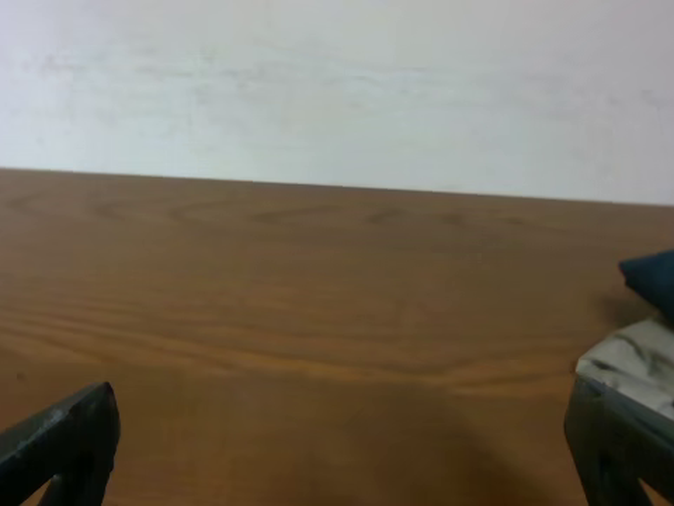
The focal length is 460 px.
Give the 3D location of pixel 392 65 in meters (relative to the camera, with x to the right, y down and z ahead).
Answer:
(0.065, -0.221, 0.534)

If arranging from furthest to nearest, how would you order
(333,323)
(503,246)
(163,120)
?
(163,120)
(503,246)
(333,323)

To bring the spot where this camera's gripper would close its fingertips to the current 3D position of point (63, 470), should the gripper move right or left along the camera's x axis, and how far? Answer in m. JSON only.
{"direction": "left", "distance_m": 0.048}

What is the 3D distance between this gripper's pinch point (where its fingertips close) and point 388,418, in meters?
0.221

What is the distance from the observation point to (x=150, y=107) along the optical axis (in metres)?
0.583

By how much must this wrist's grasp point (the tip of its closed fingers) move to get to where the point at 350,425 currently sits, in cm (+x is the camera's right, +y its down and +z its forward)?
(0.9, 7.7, 20.0)

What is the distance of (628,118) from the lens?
1.784ft

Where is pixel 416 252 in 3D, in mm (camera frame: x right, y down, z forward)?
(84, -1, 481)

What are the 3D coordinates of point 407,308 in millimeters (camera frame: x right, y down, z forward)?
(62, 48, 399)

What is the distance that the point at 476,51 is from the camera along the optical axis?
520 mm

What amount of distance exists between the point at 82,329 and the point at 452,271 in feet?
1.095

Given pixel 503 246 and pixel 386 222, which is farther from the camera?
pixel 386 222

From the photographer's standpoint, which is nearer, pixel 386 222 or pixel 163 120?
pixel 386 222

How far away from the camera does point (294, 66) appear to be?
0.544 meters

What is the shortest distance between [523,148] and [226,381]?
45.7 centimetres

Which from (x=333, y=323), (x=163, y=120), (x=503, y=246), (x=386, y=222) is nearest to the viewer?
(x=333, y=323)

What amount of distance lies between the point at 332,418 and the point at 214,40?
0.454 m

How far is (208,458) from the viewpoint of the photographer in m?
0.271

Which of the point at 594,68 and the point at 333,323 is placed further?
the point at 594,68

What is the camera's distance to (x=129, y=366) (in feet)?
1.093

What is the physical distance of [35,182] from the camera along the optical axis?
1.988ft

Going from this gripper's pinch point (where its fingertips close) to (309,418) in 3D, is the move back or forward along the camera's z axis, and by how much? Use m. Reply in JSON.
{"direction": "forward", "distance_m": 0.204}

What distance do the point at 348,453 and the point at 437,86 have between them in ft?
1.413

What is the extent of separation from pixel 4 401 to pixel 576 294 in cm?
46.6

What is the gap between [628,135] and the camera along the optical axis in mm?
553

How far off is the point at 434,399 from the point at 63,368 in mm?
266

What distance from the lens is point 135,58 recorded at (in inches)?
21.83
